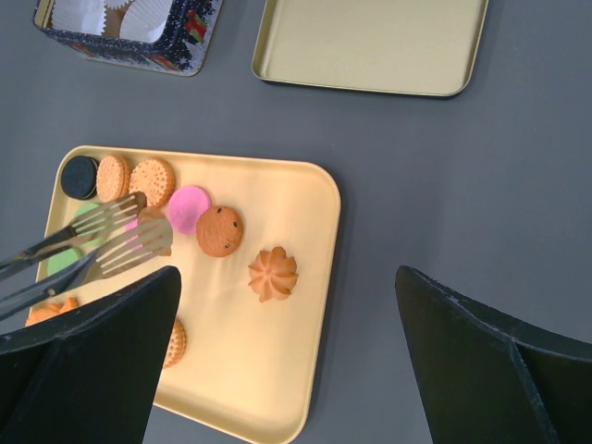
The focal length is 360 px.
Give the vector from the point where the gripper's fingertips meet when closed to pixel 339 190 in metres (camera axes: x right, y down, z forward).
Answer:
(0.038, -0.048, 0.139)

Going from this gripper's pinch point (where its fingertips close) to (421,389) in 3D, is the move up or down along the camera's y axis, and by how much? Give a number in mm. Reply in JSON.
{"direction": "down", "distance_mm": 35}

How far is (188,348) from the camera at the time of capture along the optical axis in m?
0.316

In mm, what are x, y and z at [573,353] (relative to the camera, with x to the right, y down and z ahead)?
(49, 23, 64)

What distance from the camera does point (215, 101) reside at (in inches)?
13.24

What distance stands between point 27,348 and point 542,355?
0.094 m

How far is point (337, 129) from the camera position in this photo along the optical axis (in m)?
0.294

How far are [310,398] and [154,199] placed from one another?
21.6cm

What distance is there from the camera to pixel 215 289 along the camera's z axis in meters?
0.313

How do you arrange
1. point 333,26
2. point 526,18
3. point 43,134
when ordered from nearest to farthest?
point 526,18, point 333,26, point 43,134

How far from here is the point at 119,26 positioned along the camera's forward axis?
1.140 ft

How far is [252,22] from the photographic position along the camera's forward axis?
0.332 metres

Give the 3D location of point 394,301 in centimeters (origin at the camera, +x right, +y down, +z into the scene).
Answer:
(7.2, 5.5, 26.5)

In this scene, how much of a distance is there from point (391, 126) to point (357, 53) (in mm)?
69

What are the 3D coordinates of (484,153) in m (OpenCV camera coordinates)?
(0.133, -0.051, 0.255)

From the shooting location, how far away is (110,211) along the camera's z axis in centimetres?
30.0

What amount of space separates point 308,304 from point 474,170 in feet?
0.516

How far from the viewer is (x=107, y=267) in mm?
238

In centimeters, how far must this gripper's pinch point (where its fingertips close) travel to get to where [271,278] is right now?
14.1

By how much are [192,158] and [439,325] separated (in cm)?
27.7

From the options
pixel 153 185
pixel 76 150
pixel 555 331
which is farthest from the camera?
pixel 76 150

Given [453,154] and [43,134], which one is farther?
[43,134]

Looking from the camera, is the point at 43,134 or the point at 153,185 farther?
the point at 43,134

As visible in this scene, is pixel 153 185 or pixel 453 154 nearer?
pixel 453 154

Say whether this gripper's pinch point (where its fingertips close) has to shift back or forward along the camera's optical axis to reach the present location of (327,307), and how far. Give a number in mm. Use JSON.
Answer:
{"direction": "forward", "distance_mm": 132}

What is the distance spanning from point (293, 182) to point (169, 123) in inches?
5.79

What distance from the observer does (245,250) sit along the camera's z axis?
0.307 meters
